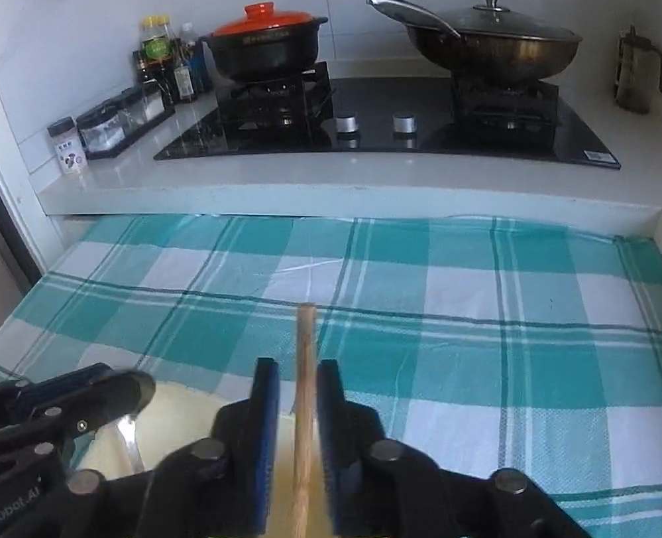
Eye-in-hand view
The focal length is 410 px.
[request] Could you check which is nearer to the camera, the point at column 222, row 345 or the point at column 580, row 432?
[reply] the point at column 580, row 432
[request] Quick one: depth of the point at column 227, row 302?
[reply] The camera is 434 millimetres from the point at column 227, row 302.
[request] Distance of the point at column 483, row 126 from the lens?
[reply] It's roughly 599 millimetres from the lens.
